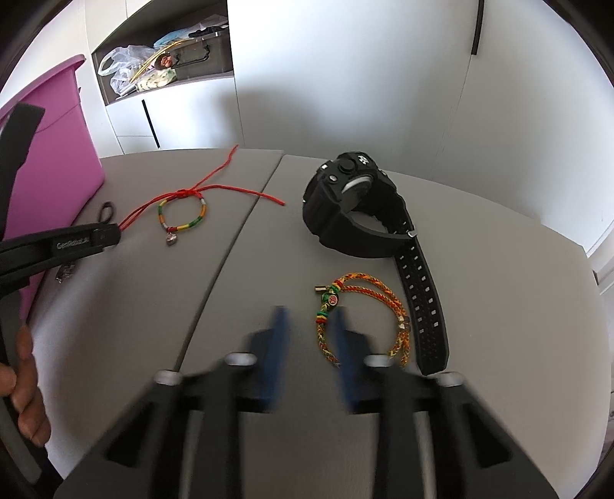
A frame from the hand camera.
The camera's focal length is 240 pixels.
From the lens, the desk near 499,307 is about 5.0 in away.
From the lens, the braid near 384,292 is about 5.3 in away.
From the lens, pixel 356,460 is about 3.3 in away.
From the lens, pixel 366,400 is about 2.5 in away.
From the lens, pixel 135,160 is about 9.4 in away.
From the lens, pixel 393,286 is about 5.4 in away.
